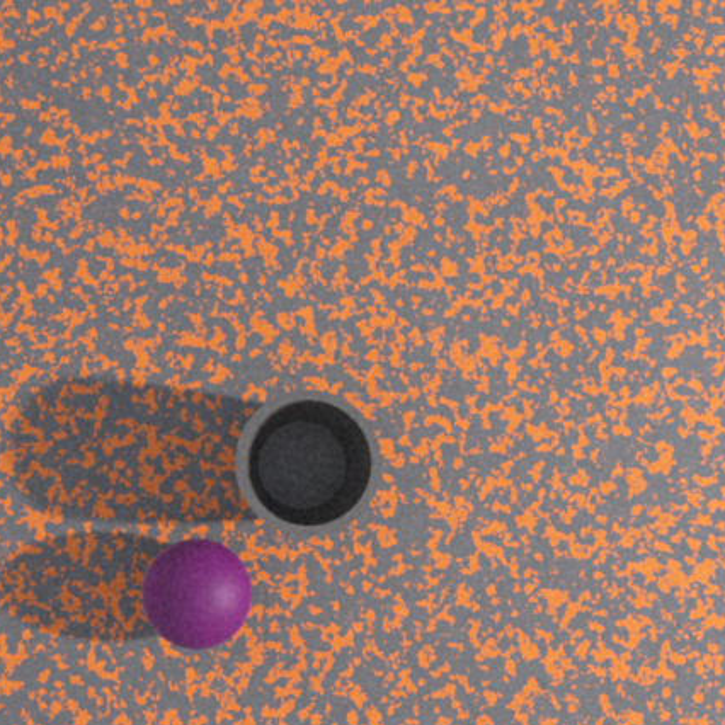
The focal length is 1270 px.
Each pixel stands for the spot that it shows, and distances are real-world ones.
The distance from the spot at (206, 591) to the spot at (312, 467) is 7 cm.
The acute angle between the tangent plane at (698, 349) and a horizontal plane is 0°.
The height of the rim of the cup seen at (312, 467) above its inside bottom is 5 cm.
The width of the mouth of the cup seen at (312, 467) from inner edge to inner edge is 5 cm.
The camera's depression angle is 82°.
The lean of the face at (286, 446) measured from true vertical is 90°.
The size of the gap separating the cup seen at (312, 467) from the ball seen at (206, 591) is 2 cm.
